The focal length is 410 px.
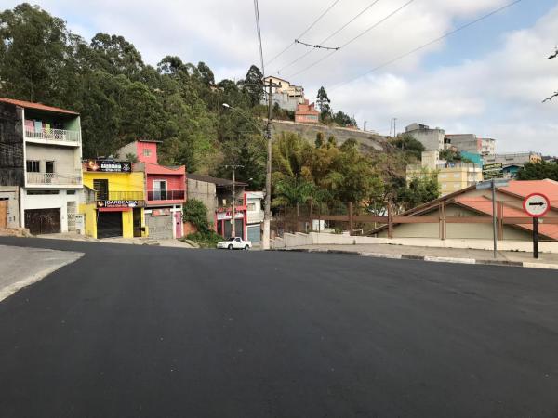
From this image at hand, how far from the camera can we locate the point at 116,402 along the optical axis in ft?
10.9

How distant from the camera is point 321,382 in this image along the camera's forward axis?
373cm

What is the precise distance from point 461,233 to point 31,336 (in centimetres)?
1552

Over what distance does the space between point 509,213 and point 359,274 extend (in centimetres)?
990

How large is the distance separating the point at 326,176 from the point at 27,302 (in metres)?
35.5

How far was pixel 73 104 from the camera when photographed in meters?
40.6

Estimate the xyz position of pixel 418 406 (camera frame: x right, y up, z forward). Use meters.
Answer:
(1.15, -1.64, 3.37)

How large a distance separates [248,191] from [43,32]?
88.7ft

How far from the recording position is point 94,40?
66.4 meters

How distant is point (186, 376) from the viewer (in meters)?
3.80

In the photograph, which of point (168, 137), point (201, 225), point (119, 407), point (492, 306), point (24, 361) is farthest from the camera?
point (168, 137)

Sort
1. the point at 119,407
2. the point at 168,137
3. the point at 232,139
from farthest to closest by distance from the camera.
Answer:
the point at 232,139 > the point at 168,137 > the point at 119,407

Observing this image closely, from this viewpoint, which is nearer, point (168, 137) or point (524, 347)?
point (524, 347)

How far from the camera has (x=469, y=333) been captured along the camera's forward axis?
525cm

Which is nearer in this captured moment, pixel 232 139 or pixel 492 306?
pixel 492 306

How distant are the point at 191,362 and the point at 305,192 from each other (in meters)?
29.0

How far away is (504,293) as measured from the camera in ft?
25.4

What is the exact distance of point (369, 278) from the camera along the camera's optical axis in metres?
9.03

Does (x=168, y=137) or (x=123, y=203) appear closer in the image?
(x=123, y=203)

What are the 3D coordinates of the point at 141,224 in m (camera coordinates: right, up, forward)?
(-13.09, -1.46, 38.78)

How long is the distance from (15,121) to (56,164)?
14.5 ft

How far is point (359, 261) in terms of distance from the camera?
12.3m

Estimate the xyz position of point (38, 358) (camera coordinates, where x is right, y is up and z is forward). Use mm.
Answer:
(-2500, -1552, 4227)
